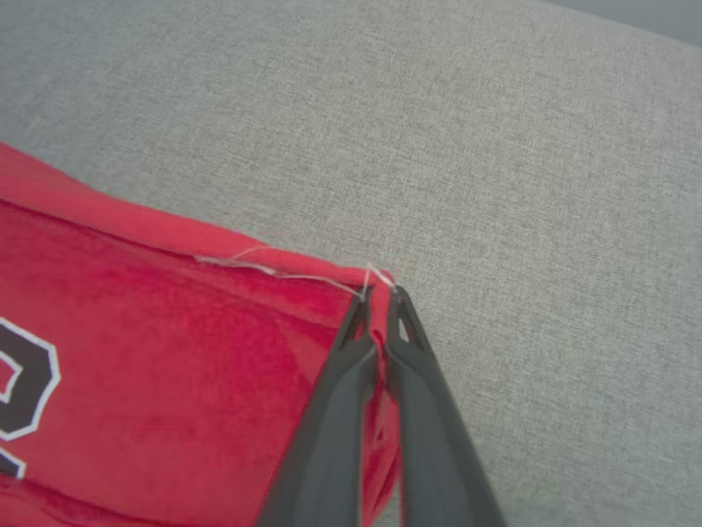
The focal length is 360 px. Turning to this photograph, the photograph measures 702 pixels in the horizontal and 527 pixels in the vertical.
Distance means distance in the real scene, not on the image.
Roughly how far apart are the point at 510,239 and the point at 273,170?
124mm

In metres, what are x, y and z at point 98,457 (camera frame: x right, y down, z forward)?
(-0.105, 0.081, 0.150)

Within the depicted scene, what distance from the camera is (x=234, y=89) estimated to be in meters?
0.204

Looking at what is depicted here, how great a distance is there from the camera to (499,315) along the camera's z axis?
0.163 m

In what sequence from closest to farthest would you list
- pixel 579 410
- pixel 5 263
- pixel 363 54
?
1. pixel 579 410
2. pixel 5 263
3. pixel 363 54

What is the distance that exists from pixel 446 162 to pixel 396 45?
89mm

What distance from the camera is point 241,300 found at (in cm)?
16.4

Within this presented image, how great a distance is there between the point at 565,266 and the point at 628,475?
93mm

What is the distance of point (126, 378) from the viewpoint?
0.518 feet

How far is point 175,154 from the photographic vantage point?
192 mm

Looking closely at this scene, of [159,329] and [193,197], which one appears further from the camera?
[193,197]

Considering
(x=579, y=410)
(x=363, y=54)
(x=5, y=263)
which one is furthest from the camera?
(x=363, y=54)

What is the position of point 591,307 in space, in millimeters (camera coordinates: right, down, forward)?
(113, 21, 163)

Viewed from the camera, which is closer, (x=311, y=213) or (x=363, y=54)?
(x=311, y=213)

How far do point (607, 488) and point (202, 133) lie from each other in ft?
0.833

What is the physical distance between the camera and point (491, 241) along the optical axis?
0.174 meters

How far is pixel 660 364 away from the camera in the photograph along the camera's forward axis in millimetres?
155

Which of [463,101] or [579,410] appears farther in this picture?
[463,101]

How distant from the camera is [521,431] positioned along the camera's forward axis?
0.489 ft

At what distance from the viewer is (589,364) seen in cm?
15.6

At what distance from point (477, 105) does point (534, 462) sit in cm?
18.1

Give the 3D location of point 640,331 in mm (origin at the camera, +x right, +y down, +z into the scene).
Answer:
(135, 32, 159)

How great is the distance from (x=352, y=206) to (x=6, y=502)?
193 mm
